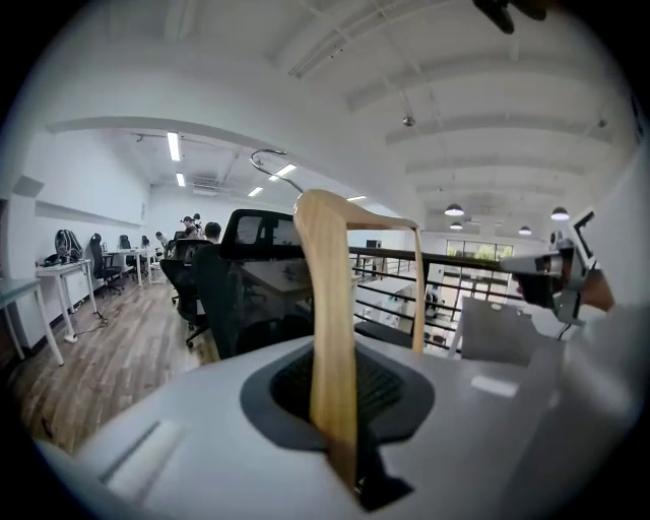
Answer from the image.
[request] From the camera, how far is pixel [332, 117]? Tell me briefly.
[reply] The z-distance from the camera to pixel [332, 117] is 2.02 m.
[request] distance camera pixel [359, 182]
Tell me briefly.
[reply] Pixel [359, 182] lies at roughly 2.82 m from the camera.
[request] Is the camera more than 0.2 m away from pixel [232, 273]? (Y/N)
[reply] Y.
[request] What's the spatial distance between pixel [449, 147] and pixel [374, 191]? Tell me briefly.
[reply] The straight-line distance between pixel [449, 147] and pixel [374, 191] is 2.39 m.
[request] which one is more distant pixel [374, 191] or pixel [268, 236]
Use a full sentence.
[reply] Between pixel [374, 191] and pixel [268, 236], the greater distance from the camera belongs to pixel [374, 191].
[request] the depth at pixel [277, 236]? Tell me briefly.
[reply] The scene depth at pixel [277, 236] is 0.57 m.
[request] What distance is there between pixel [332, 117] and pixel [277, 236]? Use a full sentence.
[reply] Pixel [277, 236] lies at a distance from pixel [332, 117] of about 2.73 m.
